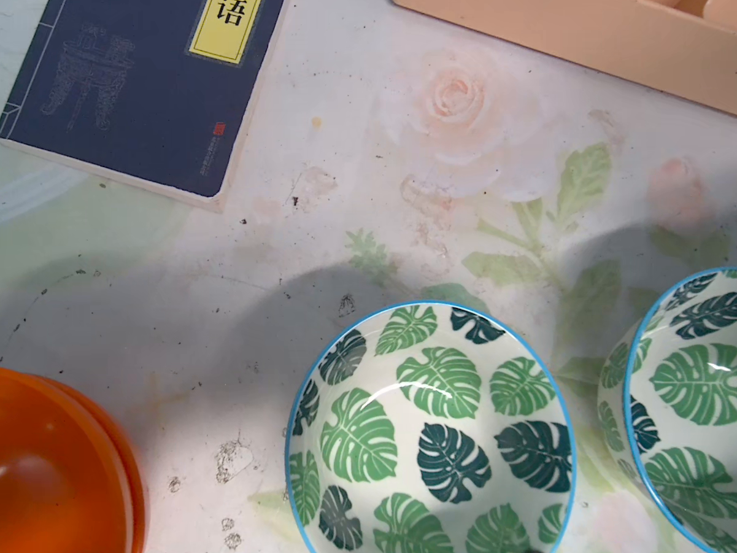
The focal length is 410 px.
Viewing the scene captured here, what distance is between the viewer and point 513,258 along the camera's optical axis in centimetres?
25.9

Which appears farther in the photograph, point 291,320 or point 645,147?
point 645,147

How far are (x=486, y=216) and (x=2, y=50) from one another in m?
0.29

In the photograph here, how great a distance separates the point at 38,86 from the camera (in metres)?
0.22

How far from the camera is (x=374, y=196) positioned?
0.25m

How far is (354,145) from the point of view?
25.3cm

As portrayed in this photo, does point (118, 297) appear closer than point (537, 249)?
Yes

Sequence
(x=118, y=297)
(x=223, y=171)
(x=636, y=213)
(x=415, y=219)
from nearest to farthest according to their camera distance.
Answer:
(x=118, y=297) < (x=223, y=171) < (x=415, y=219) < (x=636, y=213)

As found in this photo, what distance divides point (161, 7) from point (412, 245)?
0.19 metres

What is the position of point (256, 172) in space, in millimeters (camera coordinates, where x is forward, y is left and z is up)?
(236, 65, 55)

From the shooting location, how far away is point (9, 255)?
0.20m

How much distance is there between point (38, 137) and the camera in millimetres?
213

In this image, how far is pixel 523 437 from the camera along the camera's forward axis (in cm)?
20.3

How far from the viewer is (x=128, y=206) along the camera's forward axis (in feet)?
0.71

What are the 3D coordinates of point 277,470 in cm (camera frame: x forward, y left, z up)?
(20.5, 4.8, -9.6)

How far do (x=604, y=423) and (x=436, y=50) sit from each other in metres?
0.22

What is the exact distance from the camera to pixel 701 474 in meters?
0.23

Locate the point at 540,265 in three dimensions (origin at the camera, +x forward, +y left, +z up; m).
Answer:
(0.261, -0.099, 0.004)

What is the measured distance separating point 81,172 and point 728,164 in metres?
0.40

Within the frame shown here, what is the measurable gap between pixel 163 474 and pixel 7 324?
110 mm

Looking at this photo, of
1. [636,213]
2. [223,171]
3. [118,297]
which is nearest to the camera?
[118,297]

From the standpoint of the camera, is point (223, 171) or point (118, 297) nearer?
point (118, 297)

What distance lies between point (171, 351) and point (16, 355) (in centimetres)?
7.8
